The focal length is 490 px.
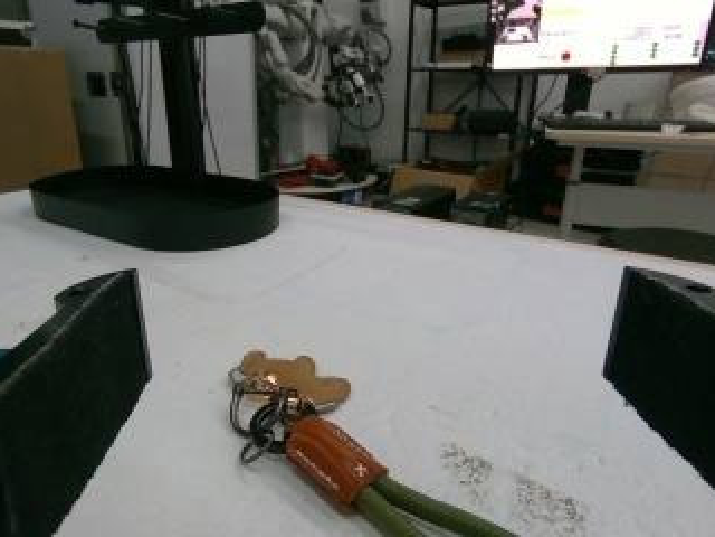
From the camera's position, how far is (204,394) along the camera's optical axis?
0.215m

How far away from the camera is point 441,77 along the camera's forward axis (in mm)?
3180

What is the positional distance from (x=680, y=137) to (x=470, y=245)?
1.141m

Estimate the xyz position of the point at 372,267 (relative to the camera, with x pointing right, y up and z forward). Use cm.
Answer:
(1.0, 0.1, 36.8)

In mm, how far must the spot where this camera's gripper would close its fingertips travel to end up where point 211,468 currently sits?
105

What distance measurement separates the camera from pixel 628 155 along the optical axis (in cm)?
245.2

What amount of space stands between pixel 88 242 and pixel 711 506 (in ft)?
1.436

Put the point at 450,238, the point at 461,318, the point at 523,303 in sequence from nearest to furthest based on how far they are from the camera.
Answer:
1. the point at 461,318
2. the point at 523,303
3. the point at 450,238

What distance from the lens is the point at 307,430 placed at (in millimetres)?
176

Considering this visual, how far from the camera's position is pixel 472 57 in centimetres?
295.9

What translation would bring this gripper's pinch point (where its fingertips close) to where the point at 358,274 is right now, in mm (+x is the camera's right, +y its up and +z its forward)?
(-1, 4, 242)

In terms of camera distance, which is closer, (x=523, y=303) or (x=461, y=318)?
(x=461, y=318)

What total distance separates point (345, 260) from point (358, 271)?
2.6 cm

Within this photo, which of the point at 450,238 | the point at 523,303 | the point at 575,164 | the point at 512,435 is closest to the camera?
the point at 512,435

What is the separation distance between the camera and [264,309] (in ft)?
0.974

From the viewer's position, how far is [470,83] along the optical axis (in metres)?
3.115

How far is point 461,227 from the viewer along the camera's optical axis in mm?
468

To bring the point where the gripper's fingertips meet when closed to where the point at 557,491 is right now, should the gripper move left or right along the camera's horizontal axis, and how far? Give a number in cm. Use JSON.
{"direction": "right", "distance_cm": 6.9}

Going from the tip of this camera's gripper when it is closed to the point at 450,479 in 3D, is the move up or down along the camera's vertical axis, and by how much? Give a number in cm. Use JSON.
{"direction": "down", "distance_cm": 6.7}

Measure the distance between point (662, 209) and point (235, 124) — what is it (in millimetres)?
1729

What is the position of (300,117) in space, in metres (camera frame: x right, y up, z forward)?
(-0.357, 0.936, 2.991)

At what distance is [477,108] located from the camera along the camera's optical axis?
10.224ft

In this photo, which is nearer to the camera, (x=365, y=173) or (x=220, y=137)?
(x=220, y=137)

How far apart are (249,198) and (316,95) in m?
2.525

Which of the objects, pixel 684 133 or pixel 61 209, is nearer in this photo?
pixel 61 209

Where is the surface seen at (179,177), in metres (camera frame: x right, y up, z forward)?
(-0.211, 0.107, 0.560)

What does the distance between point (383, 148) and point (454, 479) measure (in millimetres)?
3389
